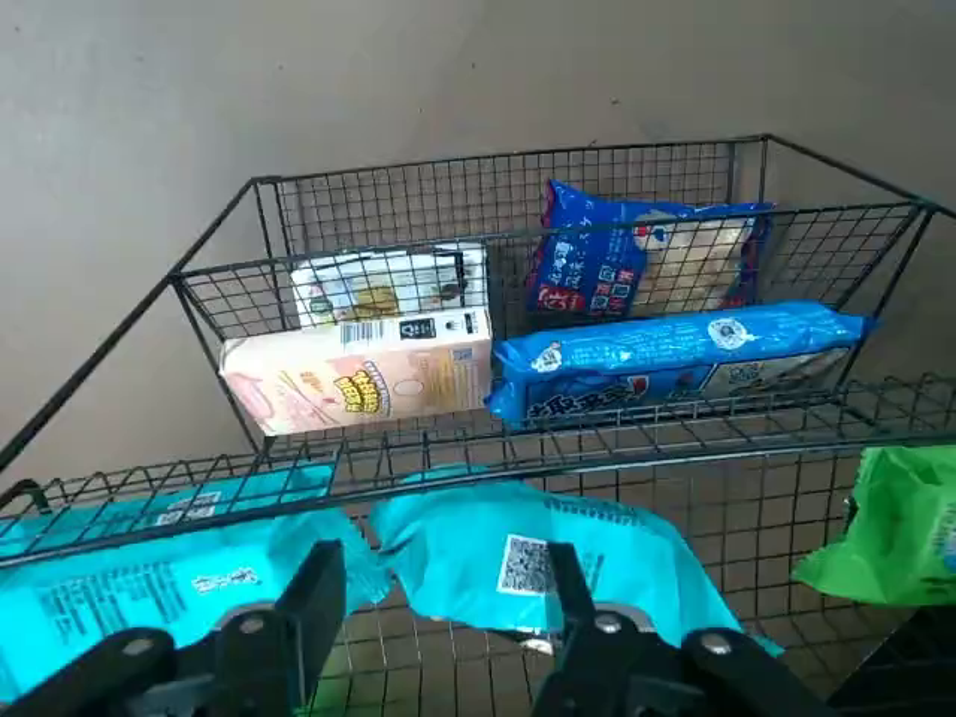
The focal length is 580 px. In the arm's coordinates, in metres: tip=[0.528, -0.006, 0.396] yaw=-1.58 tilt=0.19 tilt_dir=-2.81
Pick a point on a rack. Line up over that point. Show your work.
Rack: at (513, 160)
Going straight down, the gripper lands at: (448, 563)
Gap right in the picture ≈ 0.062 m
Gap up in the picture ≈ 0.119 m
Picture right, in the arm's axes = (cos(yaw), sin(yaw)) = (cos(-1.58), sin(-1.58)) = (-0.009, -1.000)
Picture up, in the arm's axes = (-sin(yaw), cos(yaw)) = (1.000, -0.009)
Move = gap right · picture right + gap up · picture up = 0.062 · (-0.009, -1.000) + 0.119 · (1.000, -0.009) = (0.118, -0.063) m
Target = tip + move = (0.528, -0.006) + (0.118, -0.063) = (0.646, -0.069) m
Length of the move = √(0.118² + (-0.063)²) = 0.134 m
Lined up to begin with (within 0.02 m)? 0.134 ≥ 0.02, so no
